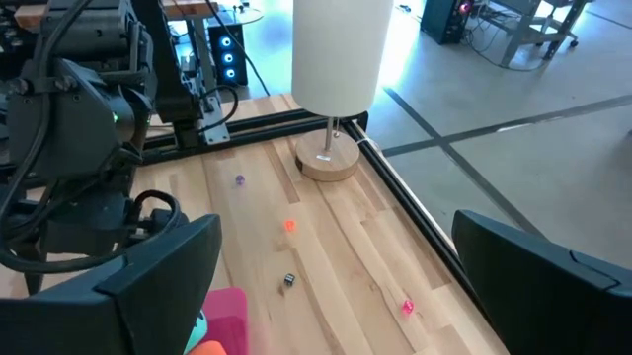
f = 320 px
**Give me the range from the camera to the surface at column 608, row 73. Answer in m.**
Maybe 2.990 meters.

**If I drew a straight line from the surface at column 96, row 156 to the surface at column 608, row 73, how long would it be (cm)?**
It comes to 412.9 centimeters.

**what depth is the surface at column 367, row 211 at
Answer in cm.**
About 62.6 centimeters.

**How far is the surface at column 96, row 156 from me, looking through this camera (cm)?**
The depth is 21.3 centimeters.

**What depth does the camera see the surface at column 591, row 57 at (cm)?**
Looks like 321.6 centimeters.

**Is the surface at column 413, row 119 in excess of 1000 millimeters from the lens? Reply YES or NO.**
YES.

